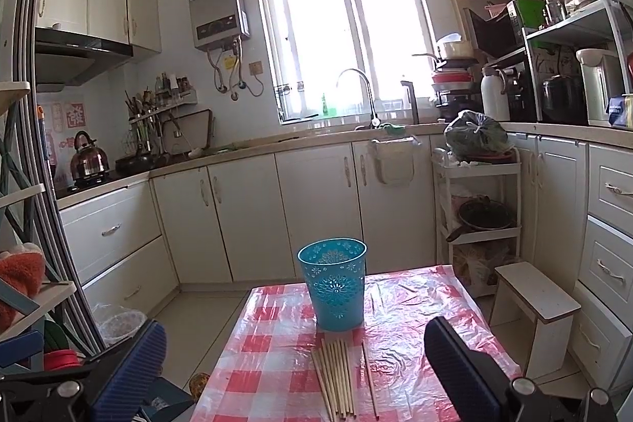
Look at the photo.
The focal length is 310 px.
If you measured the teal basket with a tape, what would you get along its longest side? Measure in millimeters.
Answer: 195 mm.
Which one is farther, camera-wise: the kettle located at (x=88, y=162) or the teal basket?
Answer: The kettle.
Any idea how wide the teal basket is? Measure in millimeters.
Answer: 111 mm.
